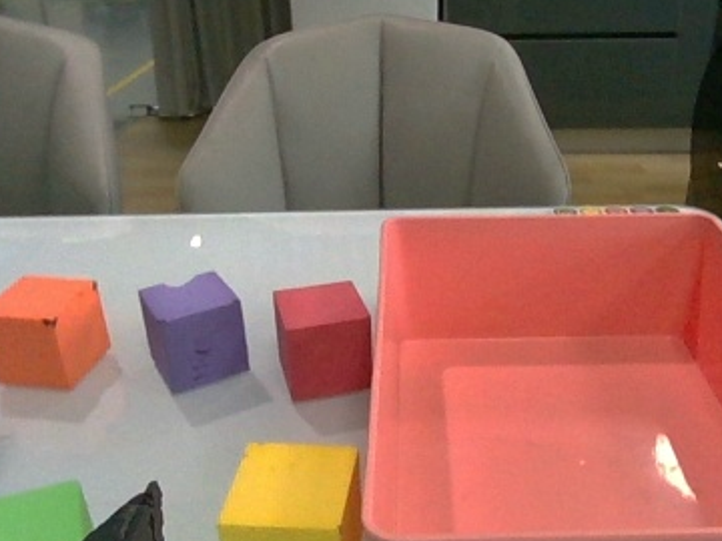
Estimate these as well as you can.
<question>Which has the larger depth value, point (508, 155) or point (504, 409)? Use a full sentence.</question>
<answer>In terms of distance to the camera, between point (508, 155) and point (504, 409) the larger belongs to point (508, 155).</answer>
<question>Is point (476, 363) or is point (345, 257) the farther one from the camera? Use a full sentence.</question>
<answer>Of the pair point (476, 363) and point (345, 257), the one farther out is point (345, 257).</answer>
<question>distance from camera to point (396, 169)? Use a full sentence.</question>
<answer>Relative to the camera, point (396, 169) sits at a depth of 1.076 m.</answer>
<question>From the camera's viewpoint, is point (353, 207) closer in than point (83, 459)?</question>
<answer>No</answer>
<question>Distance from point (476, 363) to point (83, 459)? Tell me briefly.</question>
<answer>Straight-line distance, point (83, 459) to point (476, 363): 0.286 m.</answer>
